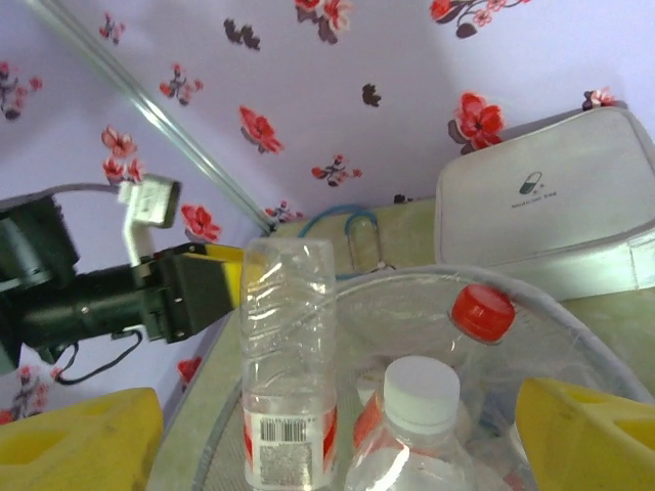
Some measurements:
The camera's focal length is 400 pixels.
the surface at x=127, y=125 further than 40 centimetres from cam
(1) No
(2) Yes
2
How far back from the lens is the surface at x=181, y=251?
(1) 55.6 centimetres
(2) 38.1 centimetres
2
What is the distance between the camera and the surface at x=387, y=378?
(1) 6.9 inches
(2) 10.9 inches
1
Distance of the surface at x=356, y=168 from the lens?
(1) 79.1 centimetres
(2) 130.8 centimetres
1
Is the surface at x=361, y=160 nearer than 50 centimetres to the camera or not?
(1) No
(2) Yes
1
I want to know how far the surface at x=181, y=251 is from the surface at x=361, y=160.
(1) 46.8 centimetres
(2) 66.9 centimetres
1
